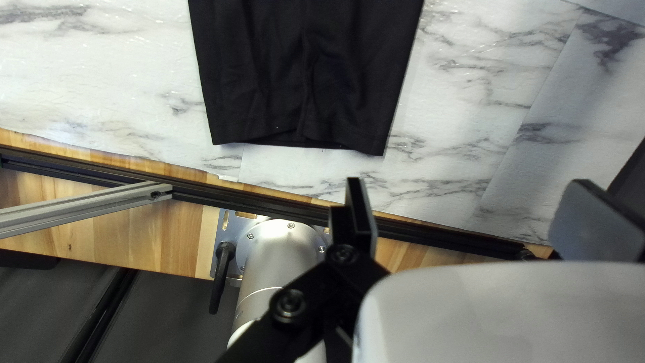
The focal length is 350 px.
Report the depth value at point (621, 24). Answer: Maybe 363 millimetres.
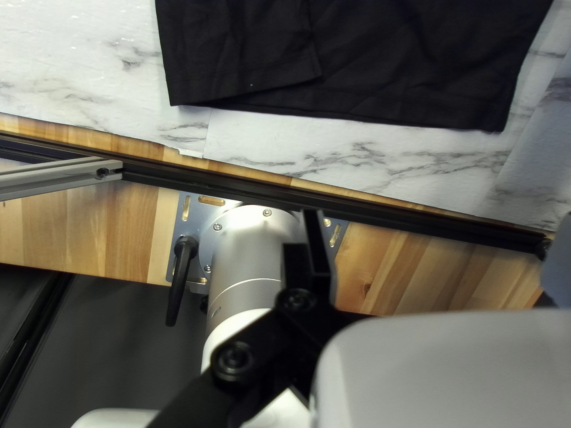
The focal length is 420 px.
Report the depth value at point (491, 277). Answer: Maybe 540 millimetres.
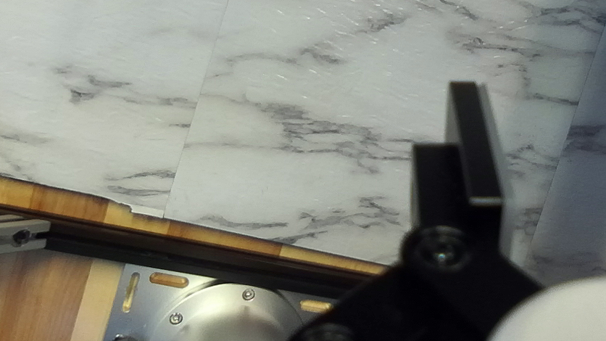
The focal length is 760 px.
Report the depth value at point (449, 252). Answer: Maybe 105 millimetres.
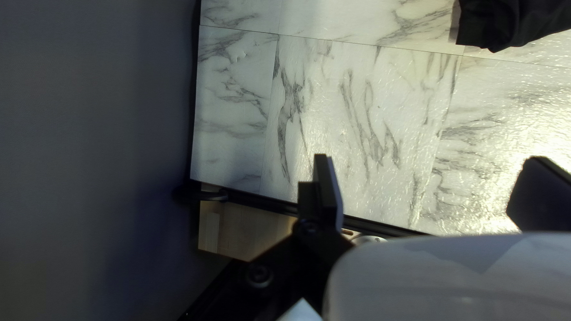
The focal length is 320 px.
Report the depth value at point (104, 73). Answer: Maybe 466 millimetres.
